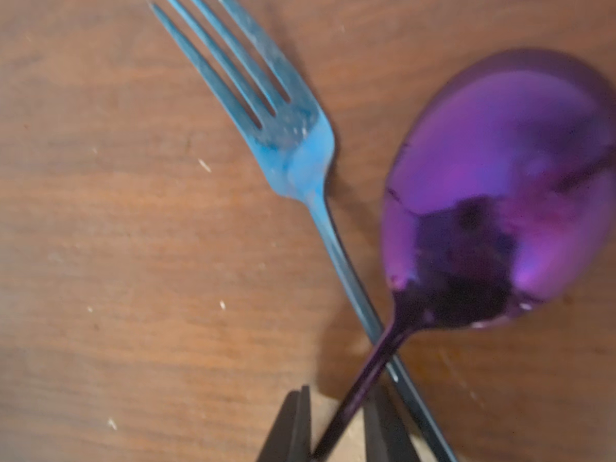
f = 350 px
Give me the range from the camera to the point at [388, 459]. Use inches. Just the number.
2.8
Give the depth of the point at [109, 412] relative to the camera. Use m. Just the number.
0.156
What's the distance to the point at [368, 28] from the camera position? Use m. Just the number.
0.079
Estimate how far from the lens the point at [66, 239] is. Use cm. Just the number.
14.7
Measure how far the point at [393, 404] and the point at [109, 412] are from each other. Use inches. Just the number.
5.2
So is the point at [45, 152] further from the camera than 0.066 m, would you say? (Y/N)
Y
